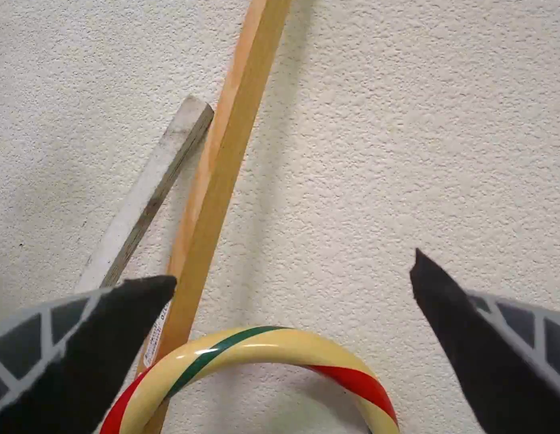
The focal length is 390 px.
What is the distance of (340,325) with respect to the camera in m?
0.274

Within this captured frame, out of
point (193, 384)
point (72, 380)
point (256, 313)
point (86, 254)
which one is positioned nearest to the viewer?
point (72, 380)

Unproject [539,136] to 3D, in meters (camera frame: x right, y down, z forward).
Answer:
(0.162, -0.049, 0.224)

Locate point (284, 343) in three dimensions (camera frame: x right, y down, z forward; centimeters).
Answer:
(0.2, 7.5, 23.3)

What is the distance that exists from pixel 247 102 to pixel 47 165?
8.63 inches

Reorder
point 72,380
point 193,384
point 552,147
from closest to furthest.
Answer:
point 72,380
point 552,147
point 193,384

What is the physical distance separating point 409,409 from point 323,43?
26.2cm

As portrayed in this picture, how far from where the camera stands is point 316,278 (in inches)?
10.88

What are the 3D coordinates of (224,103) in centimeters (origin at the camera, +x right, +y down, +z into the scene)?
(-3.5, -7.1, 24.0)

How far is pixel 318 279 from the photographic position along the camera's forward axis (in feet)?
0.907

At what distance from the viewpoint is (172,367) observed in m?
0.222

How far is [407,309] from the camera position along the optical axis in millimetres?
259

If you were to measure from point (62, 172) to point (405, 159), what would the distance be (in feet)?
0.957

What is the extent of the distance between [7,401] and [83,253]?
0.305 meters

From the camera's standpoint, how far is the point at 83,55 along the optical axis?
32.2 cm

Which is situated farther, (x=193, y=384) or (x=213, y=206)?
(x=193, y=384)

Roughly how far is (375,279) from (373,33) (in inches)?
6.60

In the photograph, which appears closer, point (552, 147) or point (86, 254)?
point (552, 147)

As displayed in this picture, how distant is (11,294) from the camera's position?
0.374m

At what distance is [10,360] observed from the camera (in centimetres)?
6.9

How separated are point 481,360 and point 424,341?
0.189 metres

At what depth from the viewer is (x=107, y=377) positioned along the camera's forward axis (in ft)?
0.296

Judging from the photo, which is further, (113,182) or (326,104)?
(113,182)
